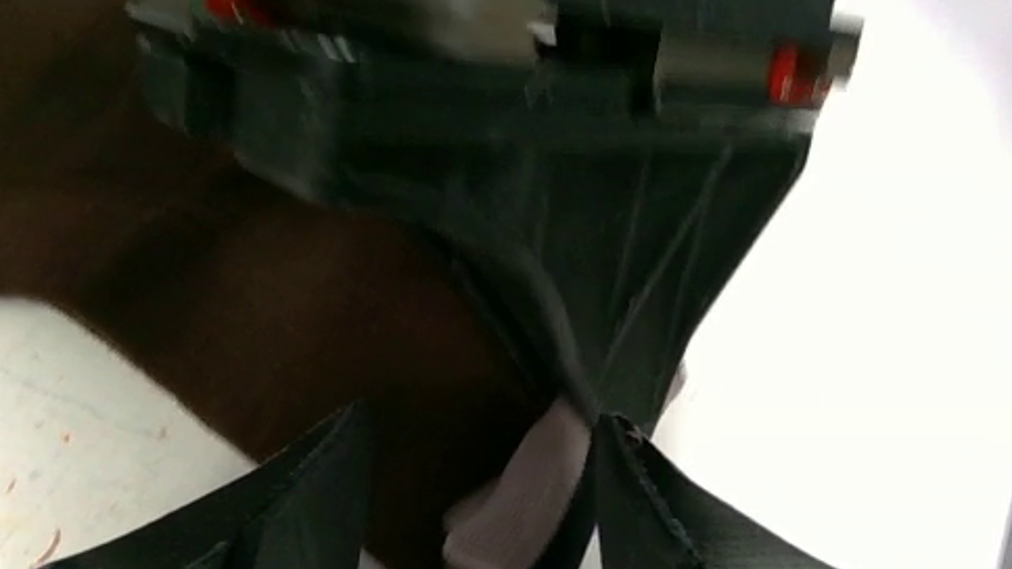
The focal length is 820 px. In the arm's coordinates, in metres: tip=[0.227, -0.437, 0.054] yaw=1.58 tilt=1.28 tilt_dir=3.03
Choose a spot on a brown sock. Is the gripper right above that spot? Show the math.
Brown sock: at (13, 170)
Where the gripper would land: (425, 470)
Offset right in the picture ~ -0.094 m
Offset up in the picture ~ 0.054 m
Picture right, in the arm's axes = (cos(yaw), sin(yaw)) = (cos(1.58), sin(1.58)) = (-0.009, 1.000)
Picture up, in the arm's axes = (-sin(yaw), cos(yaw)) = (-1.000, -0.009)
Move = offset right * picture right + offset up * picture up = -0.094 * (-0.009, 1.000) + 0.054 * (-1.000, -0.009) = (-0.053, -0.094) m
New position = tip + move = (0.227, -0.437) + (-0.053, -0.094) = (0.174, -0.531) m
Distance to move = sqrt((-0.053)**2 + (-0.094)**2) = 0.108 m
Lined up (within 0.02 m)? 0.108 >= 0.02, so no
